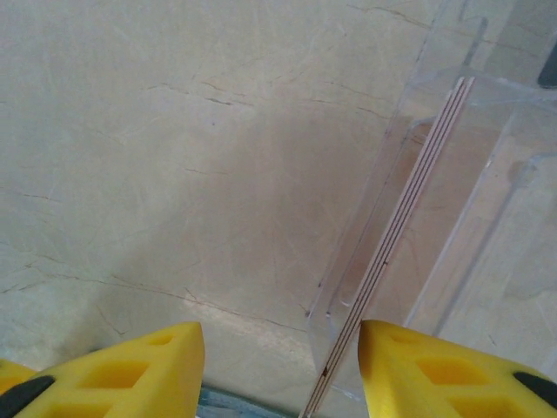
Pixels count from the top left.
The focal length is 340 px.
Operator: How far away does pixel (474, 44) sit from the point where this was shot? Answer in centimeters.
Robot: ~11.1 centimeters.
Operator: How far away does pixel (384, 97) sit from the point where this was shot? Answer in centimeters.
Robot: ~11.8 centimeters.
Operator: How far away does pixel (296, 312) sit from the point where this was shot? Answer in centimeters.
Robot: ~13.7 centimeters.
